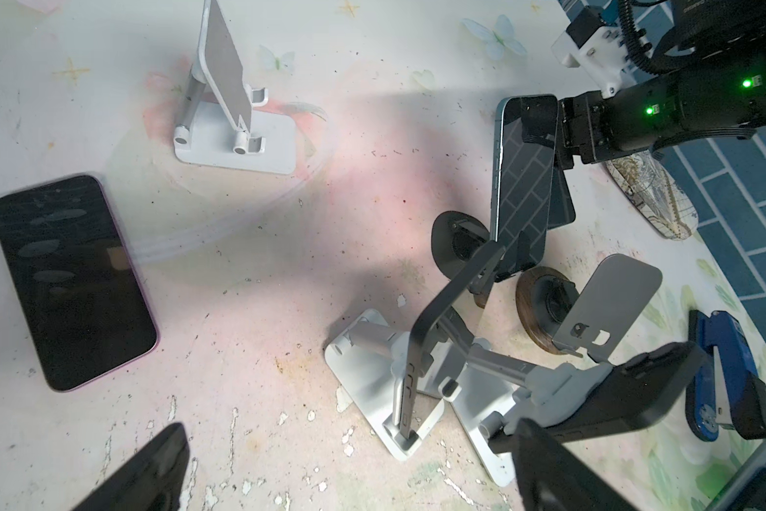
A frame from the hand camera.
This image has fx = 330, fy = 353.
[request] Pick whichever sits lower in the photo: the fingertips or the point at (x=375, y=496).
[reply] The point at (x=375, y=496).
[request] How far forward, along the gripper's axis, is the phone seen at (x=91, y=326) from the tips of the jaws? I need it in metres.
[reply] 0.134 metres.
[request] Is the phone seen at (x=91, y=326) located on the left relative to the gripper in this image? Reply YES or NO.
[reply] YES.
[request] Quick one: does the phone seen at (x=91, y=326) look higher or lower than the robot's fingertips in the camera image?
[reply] Higher.
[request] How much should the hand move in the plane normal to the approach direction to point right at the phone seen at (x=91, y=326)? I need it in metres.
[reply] Left: 0.187 metres, then down: 0.072 metres.
